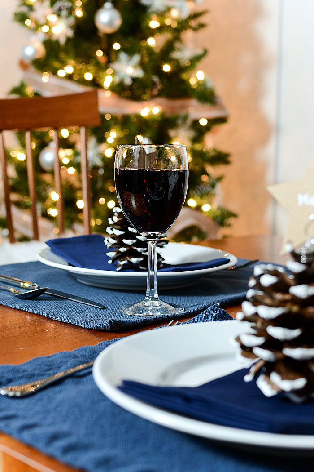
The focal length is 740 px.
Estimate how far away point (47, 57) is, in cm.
249.3
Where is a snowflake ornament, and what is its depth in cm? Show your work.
Position in the image: (127, 68)
Edge pixels: (118, 82), (135, 54)
Size in pixels = √((135 − 118)² + (82 − 54)²) = 33 px
Actual size ≈ 10.5 cm
Distance = focal length × actual size ÷ size in pixels = 740 × 10.5 ÷ 33 = 235.5 cm
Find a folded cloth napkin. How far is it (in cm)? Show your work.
Position in the image: (99, 258)
Edge pixels: (47, 244), (226, 262)
Size in pixels = √((226 − 47)² + (262 − 244)²) = 180 px
Actual size ≈ 22.6 cm
Distance = focal length × actual size ÷ size in pixels = 740 × 22.6 ÷ 180 = 92.9 cm
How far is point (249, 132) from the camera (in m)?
3.201
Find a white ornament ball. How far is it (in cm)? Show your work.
Position in the image: (47, 158)
Edge pixels: (45, 171), (50, 142)
Size in pixels = √((50 − 45)² + (171 − 142)²) = 29 px
Actual size ≈ 9.5 cm
Distance = focal length × actual size ÷ size in pixels = 740 × 9.5 ÷ 29 = 242.4 cm
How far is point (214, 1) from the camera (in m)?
3.085
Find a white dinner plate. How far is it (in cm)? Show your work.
Position in the image: (141, 278)
Edge pixels: (41, 261), (236, 262)
Size in pixels = √((236 − 41)² + (262 − 261)²) = 195 px
Actual size ≈ 22.7 cm
Distance = focal length × actual size ÷ size in pixels = 740 × 22.7 ÷ 195 = 86.1 cm
